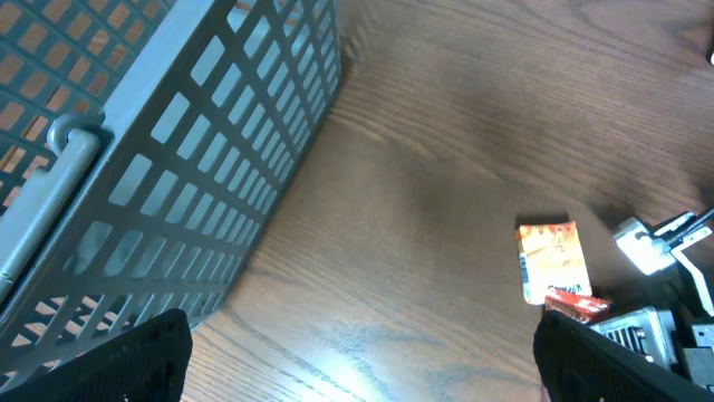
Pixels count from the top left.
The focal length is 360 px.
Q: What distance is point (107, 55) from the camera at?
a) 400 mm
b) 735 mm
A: a
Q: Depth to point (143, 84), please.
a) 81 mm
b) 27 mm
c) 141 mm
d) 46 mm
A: c
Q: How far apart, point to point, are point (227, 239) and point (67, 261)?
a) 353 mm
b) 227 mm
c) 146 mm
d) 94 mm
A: c
